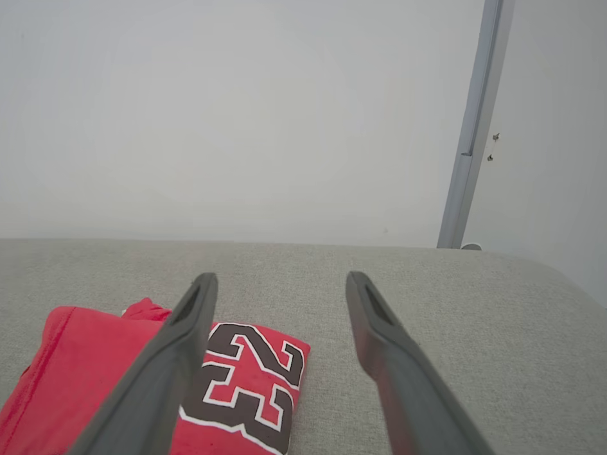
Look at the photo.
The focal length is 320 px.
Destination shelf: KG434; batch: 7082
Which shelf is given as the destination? The destination shelf is KG434.
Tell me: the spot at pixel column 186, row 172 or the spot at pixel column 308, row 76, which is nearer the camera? spot at pixel column 308, row 76
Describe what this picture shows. A gripper with two dark fingers is above a grey surface where a red piece of fabric with black and white lettering lies, with a pale wall behind.
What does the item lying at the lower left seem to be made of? It seems to be made of cloth.
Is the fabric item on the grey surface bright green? No, it is red.
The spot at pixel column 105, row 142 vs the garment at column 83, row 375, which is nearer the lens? garment at column 83, row 375
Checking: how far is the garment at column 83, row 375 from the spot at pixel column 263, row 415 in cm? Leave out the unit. 13.8
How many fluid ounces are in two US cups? 16 fluid ounces
